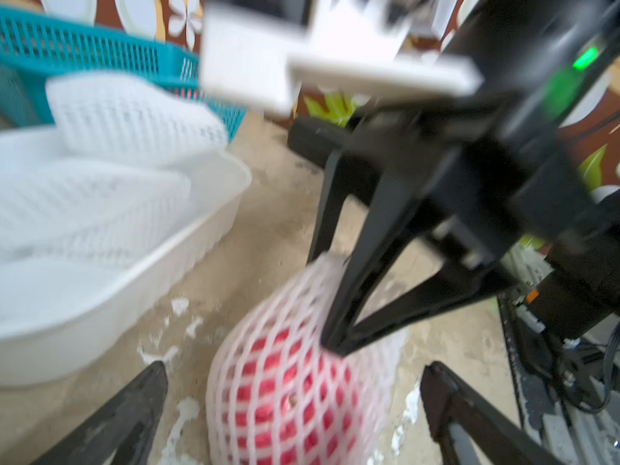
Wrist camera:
**What left-right and up-down translation of the end effector aligns it with the white tray near x=2, y=326, leaving depth alone?**
Left: 0.115 meters, up: 0.010 meters

**How deep is the white tray near x=2, y=326 relative to the fingertips, in the gripper's pointing direction?**
0.013 meters

